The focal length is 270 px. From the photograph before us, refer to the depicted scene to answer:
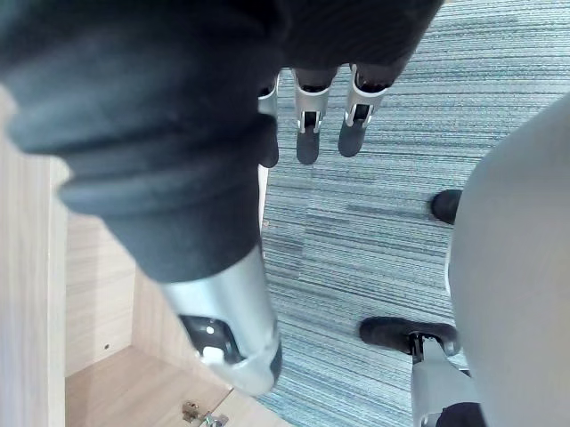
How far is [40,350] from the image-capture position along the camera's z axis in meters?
0.299

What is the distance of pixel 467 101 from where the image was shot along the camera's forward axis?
50.6 centimetres

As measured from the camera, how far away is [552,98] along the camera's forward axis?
454 mm

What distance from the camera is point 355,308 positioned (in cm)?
61.0

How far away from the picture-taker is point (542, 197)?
0.385 ft

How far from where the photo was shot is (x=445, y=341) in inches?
20.91

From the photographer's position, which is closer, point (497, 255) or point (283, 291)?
point (497, 255)

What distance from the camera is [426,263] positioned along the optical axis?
1.798 feet

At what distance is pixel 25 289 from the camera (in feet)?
0.994

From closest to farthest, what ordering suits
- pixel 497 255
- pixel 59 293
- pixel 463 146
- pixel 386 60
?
pixel 386 60 → pixel 497 255 → pixel 59 293 → pixel 463 146

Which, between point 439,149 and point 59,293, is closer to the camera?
point 59,293

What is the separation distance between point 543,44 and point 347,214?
0.448m

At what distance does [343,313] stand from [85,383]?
2.026 feet

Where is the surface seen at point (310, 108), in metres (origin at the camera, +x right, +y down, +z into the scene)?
(0.019, -0.065, 0.154)

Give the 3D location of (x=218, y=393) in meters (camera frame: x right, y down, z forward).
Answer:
(-0.140, 0.413, 0.653)

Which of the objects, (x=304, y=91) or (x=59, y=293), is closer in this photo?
(x=304, y=91)

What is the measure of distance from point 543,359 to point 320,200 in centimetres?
52.8

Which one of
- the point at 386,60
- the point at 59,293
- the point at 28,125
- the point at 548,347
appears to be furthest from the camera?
the point at 59,293

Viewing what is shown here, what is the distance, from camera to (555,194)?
0.368ft

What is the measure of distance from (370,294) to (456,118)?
1.283 feet

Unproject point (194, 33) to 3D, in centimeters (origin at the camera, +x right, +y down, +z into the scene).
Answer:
(-1.2, -2.8, 4.0)

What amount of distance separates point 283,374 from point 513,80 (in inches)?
31.08
